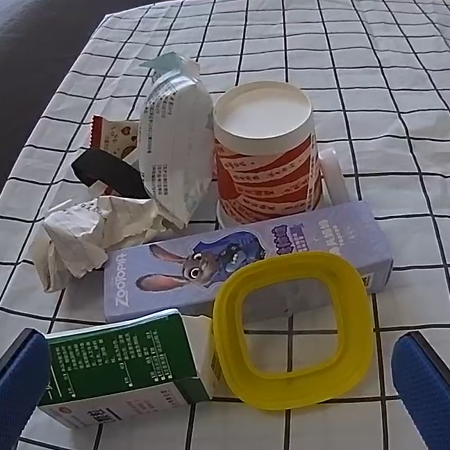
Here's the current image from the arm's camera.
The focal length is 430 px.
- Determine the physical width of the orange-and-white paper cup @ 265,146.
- I'd put it at 0.054 meters.
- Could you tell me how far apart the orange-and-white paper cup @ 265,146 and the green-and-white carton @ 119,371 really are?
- They're about 0.125 meters apart.
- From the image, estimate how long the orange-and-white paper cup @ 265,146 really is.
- 0.076 meters end to end.
